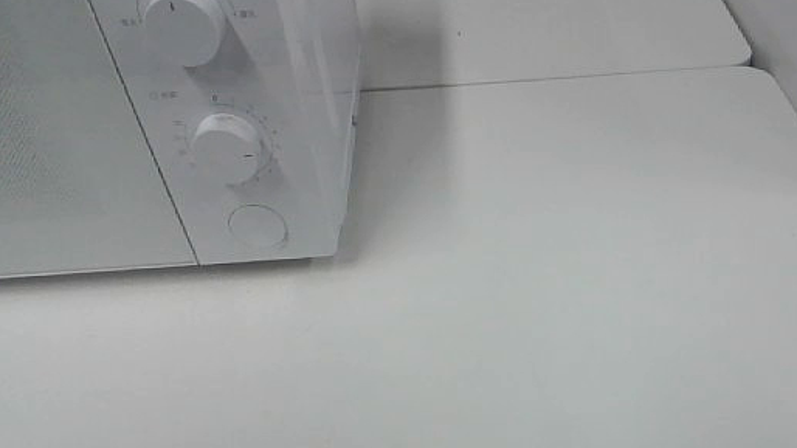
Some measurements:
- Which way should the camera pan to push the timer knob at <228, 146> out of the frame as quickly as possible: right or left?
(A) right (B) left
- (A) right
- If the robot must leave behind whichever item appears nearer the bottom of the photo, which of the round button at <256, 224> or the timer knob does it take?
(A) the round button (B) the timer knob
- (B) the timer knob
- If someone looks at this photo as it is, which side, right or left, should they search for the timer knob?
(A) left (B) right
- (A) left
